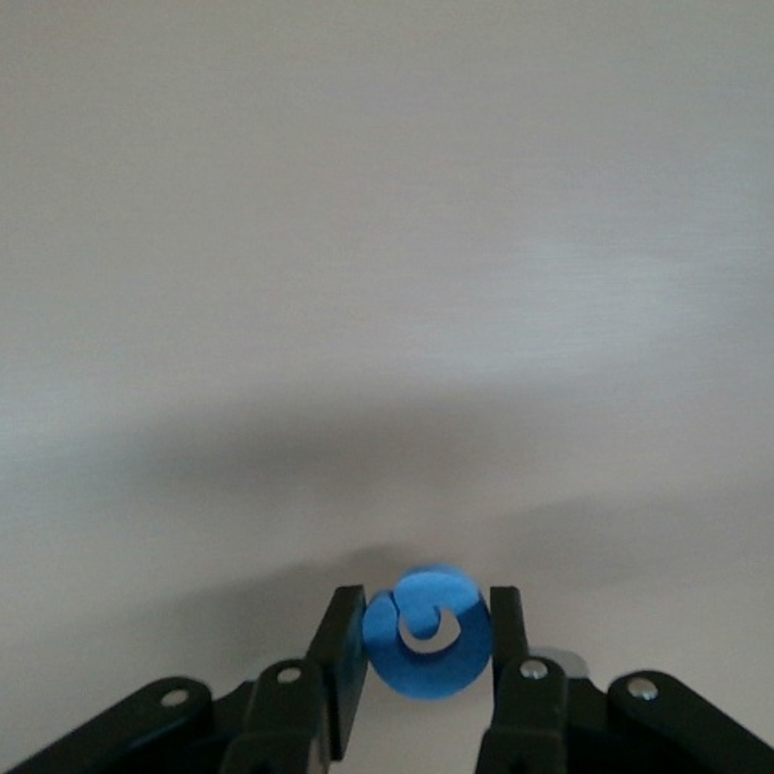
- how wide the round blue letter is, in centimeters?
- around 3.1 centimetres
